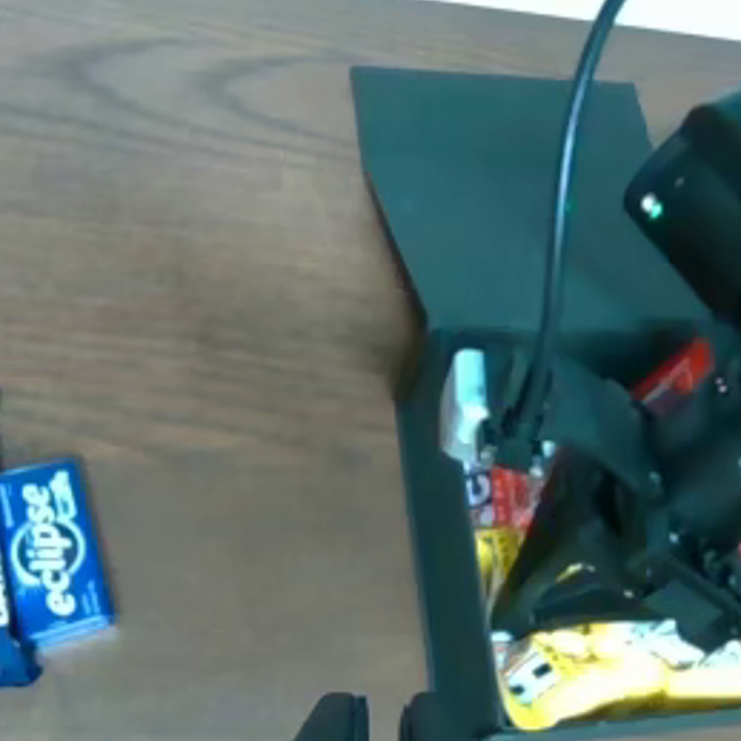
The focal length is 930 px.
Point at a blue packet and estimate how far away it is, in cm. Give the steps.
Location: (50, 539)
Endpoints: (33, 468), (68, 639)
Apparent size = √((68 - 33)² + (639 - 468)²) = 175 px
True size ≈ 7.9 cm
Depth = focal length × true size / apparent size = 930 × 7.9 / 175 = 42.0 cm
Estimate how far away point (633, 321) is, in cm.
45.6
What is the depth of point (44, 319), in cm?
48.2
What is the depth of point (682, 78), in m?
0.658
